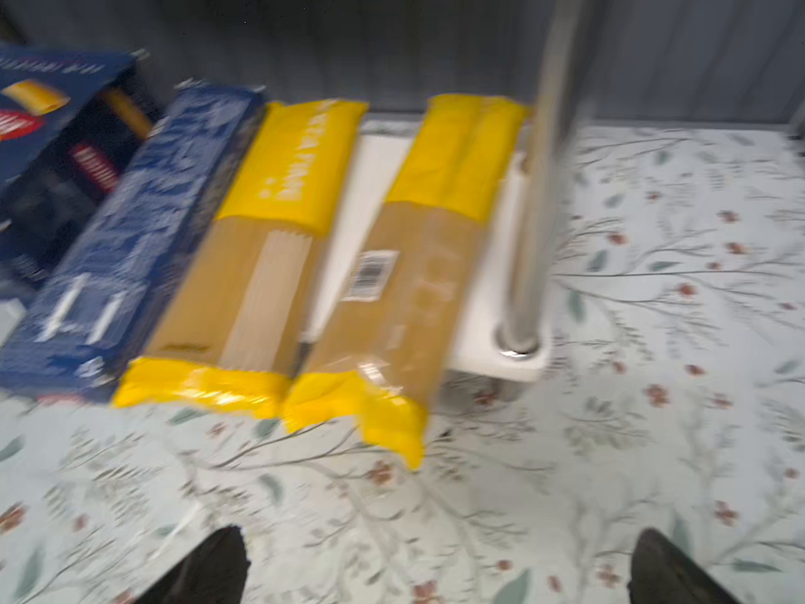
| TCP delta to the Barilla box at column 2, row 147 | Left by 285 mm; up by 61 mm; forward by 219 mm. |
| end effector tip to the yellow Pastatime bag at column 219, row 357 distance | 191 mm. |
